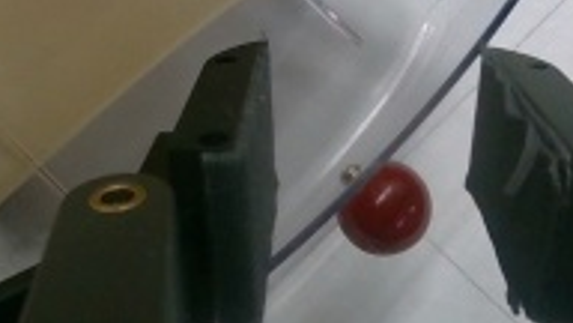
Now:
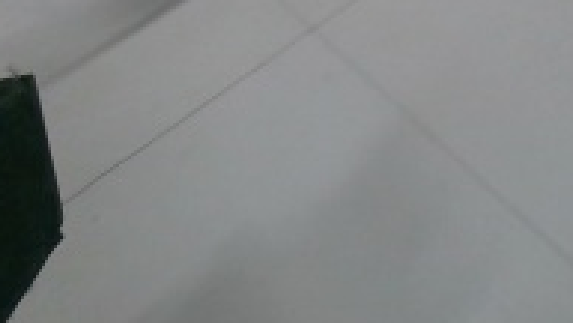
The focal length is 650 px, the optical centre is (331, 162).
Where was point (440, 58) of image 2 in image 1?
out of view
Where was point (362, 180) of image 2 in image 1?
out of view
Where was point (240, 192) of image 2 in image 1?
out of view
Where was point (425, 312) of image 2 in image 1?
out of view
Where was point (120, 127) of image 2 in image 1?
out of view
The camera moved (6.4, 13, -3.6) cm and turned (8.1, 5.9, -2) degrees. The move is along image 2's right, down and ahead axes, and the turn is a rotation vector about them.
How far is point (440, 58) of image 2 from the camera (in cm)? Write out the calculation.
In image 1: out of view, so can't triangulate
Depth ~ 18.7 cm
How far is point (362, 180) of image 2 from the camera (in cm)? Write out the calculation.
In image 1: out of view, so can't triangulate
Depth ~ 16.2 cm
